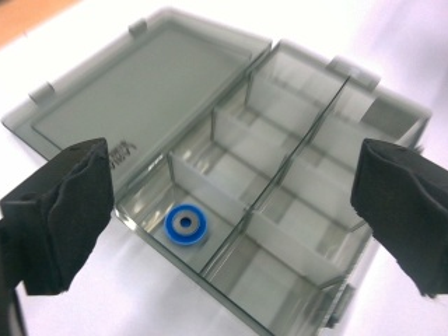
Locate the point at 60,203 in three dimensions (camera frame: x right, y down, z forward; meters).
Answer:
(-0.037, 0.008, 0.068)

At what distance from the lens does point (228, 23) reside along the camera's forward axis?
1.090ft

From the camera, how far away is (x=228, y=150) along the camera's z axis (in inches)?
9.58

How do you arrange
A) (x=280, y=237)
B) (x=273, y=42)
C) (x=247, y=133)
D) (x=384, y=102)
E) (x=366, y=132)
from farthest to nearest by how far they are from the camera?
(x=273, y=42)
(x=366, y=132)
(x=384, y=102)
(x=247, y=133)
(x=280, y=237)

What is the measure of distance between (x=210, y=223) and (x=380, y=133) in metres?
0.164

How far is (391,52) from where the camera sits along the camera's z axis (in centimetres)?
32.6

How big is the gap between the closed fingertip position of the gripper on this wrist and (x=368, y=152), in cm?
4.4

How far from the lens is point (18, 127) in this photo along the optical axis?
23.2 centimetres

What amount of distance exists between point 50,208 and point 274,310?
0.538 ft

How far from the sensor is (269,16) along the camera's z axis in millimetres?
344

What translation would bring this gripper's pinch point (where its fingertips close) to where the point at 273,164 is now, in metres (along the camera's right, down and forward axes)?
(0.029, -0.009, 0.106)

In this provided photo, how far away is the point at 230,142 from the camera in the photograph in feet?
0.766

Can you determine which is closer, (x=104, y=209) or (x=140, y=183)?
(x=104, y=209)

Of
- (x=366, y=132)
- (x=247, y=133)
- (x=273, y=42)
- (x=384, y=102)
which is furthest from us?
(x=273, y=42)

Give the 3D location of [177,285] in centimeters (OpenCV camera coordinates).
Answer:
(-3.0, 7.5, 19.4)

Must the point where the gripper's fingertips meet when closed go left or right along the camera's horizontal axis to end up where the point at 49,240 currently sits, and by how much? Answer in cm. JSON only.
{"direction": "left", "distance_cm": 4.4}

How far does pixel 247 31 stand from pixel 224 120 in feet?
0.523

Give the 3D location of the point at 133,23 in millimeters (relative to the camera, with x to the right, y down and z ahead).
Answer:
(-98, -157, 322)

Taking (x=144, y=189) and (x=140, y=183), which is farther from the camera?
(x=144, y=189)

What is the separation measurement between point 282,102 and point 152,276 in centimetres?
16.0

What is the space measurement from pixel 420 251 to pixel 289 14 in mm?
337

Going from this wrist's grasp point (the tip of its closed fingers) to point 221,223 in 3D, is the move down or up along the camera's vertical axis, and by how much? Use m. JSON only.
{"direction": "down", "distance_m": 0.033}

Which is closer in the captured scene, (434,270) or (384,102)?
(434,270)

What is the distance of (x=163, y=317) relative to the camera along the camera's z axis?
0.184 m

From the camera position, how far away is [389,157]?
8.4cm

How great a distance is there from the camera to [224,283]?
195 millimetres

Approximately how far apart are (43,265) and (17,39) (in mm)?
326
